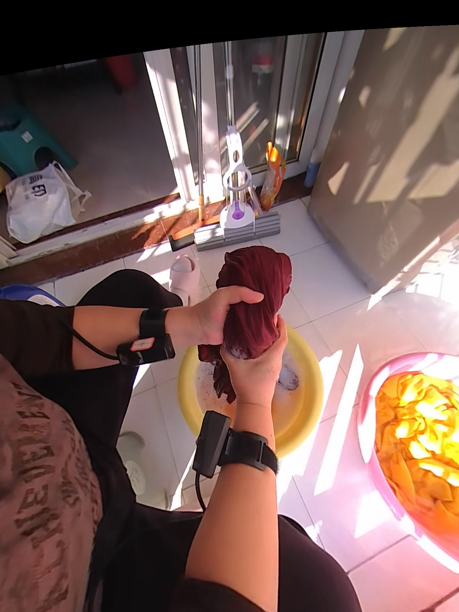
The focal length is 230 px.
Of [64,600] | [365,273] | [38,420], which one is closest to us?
[64,600]

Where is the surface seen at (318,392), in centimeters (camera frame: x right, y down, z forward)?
(22.7, 22.2, 59.9)

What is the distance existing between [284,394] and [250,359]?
39.1 cm

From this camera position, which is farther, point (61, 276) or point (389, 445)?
point (61, 276)

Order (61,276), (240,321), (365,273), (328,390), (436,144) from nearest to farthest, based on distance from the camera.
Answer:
(240,321) → (436,144) → (328,390) → (365,273) → (61,276)

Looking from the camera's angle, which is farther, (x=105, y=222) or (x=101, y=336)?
(x=105, y=222)

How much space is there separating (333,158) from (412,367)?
2.608 feet

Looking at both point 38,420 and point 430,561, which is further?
point 430,561

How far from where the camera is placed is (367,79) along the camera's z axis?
649 mm

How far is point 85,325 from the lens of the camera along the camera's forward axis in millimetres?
312

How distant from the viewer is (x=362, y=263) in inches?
34.27

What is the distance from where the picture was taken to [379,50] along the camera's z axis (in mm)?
567

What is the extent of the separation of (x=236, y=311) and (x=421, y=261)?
67.6cm

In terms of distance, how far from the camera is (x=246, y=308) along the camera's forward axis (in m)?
0.294

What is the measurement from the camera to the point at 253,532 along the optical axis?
0.228m

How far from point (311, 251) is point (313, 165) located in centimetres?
39.5

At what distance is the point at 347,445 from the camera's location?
2.281ft

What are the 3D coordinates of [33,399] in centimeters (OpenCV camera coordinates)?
(-19.3, 9.3, 22.6)

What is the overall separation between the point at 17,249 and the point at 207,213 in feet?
2.752

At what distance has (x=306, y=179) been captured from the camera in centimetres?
113.1

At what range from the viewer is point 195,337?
33.9cm

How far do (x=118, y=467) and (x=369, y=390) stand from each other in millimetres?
579

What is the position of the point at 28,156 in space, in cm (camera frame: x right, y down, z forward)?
(-92.2, -68.1, 104.9)
